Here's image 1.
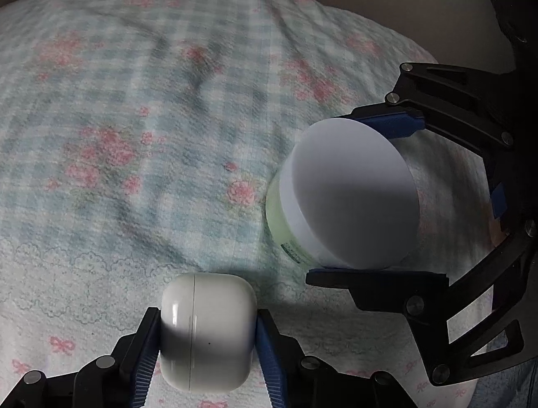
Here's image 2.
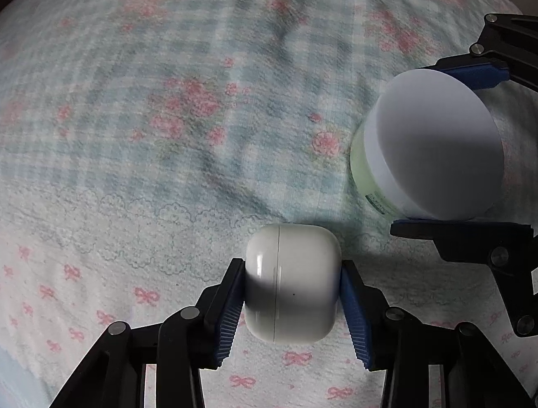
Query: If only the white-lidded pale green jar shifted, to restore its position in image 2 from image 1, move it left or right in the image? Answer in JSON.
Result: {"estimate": "right"}
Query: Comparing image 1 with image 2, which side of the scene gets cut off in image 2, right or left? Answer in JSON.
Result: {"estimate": "right"}
